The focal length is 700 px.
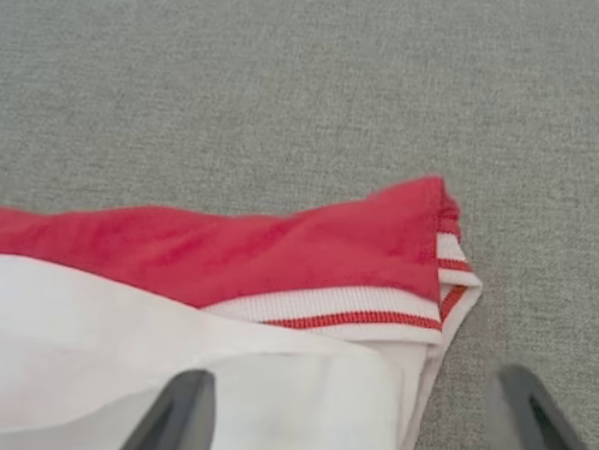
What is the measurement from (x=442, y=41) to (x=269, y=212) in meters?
0.109

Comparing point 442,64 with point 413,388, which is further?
point 442,64

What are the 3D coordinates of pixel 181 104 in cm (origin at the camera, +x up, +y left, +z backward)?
(4.1, 4.0, -26.3)

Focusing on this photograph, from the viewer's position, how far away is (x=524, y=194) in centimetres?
21.9

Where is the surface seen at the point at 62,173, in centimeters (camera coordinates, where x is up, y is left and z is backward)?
(1.5, 7.6, -24.3)

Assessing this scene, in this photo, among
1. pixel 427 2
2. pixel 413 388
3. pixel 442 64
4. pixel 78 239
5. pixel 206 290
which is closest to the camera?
pixel 413 388

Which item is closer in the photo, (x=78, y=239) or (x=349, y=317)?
(x=349, y=317)

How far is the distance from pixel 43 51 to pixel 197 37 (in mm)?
59

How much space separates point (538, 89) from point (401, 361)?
0.137m

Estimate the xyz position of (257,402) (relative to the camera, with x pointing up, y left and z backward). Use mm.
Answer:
(-39, 9, -152)

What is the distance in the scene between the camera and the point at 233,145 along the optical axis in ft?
0.803

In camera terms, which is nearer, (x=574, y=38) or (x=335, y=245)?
(x=335, y=245)

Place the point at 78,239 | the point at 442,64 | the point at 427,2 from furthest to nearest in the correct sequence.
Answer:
the point at 427,2 → the point at 442,64 → the point at 78,239

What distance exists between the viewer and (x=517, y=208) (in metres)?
0.216

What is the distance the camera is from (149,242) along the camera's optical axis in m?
0.202

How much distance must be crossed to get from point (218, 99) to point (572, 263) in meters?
0.135

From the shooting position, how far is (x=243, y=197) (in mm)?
227

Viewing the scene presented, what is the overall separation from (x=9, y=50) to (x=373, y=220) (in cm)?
18.0

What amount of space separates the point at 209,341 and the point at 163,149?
98mm

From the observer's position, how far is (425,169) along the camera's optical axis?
0.230 meters

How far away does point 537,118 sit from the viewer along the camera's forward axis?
0.245 metres

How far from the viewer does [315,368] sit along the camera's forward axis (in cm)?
15.5

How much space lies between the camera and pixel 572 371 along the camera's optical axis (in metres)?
0.176
